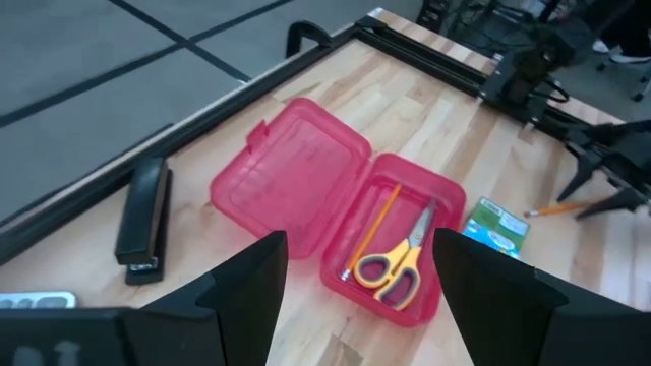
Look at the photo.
If the picture were flipped upside down, would the orange pencil at 399,187 be below the yellow-handled scissors at 399,260?
Answer: yes
Swiping the yellow-handled scissors at 399,260 away from the gripper: right or left, from the camera's view?
Answer: right
